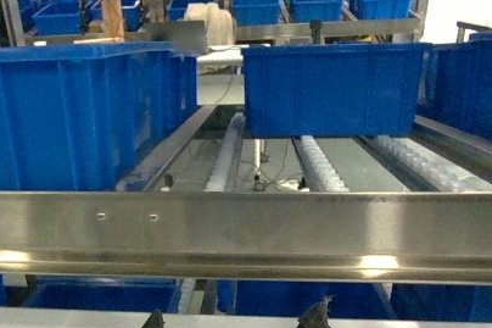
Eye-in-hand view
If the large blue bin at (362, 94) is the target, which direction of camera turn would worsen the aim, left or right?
Left.
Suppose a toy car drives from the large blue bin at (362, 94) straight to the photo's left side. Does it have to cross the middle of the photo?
Yes.
